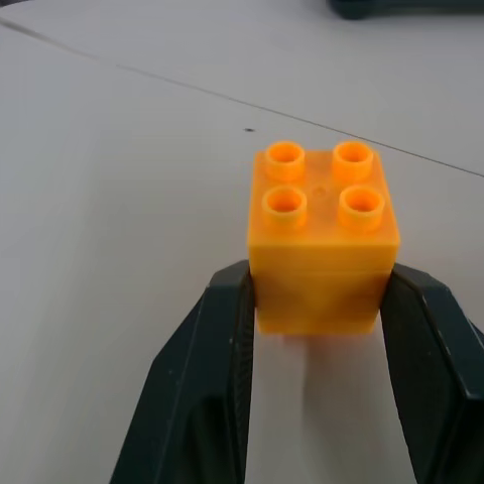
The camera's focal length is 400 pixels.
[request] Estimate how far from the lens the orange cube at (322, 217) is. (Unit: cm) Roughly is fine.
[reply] 8 cm
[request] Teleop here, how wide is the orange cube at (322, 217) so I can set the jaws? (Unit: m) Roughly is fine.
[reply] 0.03 m
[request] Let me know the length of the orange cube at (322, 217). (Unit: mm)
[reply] 45 mm
